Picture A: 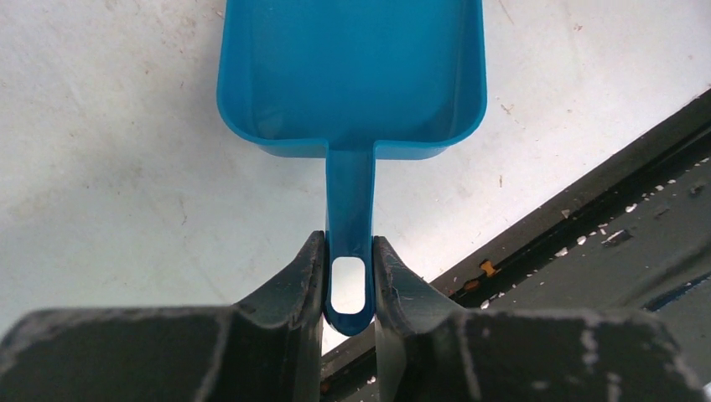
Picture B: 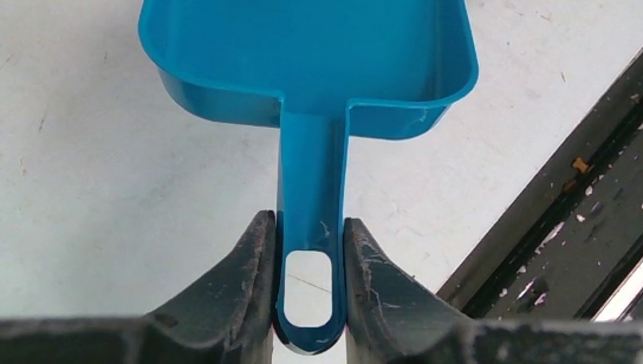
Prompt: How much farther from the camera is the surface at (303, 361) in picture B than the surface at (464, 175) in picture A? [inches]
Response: 3.9

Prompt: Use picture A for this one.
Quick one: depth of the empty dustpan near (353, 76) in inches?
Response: 6.3

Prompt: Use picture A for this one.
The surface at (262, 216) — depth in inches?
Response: 8.0

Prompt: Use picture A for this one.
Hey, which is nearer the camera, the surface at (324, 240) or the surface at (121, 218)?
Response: surface at (324, 240)

